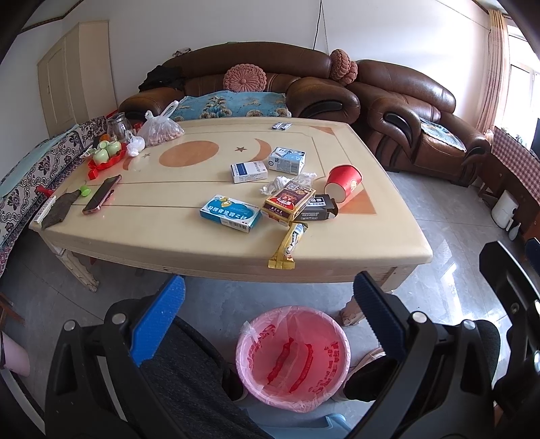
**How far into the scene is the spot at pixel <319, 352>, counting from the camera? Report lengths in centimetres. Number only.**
50.1

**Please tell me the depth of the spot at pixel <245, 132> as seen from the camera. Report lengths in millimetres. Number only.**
753

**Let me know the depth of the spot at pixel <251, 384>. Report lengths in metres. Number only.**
0.339

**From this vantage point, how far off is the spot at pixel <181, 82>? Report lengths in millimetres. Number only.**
1509

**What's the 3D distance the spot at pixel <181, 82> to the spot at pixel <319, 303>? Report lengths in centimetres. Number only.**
203.4

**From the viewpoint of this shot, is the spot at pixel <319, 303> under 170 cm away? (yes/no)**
Yes.

